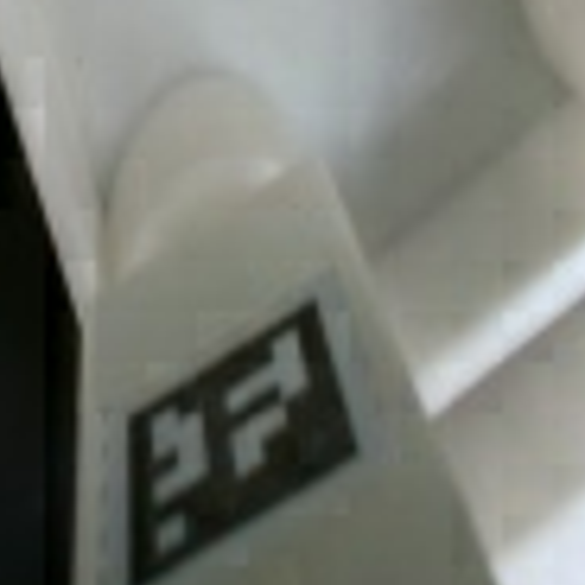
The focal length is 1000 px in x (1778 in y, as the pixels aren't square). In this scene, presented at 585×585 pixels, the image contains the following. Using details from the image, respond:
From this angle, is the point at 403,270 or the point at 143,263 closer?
the point at 143,263

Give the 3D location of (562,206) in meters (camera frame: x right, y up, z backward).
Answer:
(0.038, 0.007, -0.149)

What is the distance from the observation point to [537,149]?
0.16 meters

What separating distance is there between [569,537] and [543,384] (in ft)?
0.07

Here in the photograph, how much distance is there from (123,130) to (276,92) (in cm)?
2.4

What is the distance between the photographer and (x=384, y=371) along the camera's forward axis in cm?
8.9

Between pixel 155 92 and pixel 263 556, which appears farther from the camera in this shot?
pixel 155 92

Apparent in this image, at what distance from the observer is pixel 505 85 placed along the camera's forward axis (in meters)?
0.16

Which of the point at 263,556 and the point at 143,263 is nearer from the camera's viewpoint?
the point at 263,556

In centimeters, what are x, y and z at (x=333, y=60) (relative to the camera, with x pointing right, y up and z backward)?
(0.6, 2.0, -15.6)

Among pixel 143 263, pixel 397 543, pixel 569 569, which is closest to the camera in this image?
pixel 397 543

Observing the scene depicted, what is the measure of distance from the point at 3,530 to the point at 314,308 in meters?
0.08

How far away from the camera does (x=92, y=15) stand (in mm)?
147

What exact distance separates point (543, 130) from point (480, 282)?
24 mm

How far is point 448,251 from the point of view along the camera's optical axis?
6.14 inches

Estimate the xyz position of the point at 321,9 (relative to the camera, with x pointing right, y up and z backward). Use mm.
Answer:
(4, 24, -154)

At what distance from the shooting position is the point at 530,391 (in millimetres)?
166

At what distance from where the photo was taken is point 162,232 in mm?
127

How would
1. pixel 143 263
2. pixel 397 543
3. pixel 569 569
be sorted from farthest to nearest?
pixel 569 569 > pixel 143 263 > pixel 397 543

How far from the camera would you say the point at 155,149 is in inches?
5.63

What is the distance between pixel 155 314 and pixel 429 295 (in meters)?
0.05

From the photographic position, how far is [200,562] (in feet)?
0.27
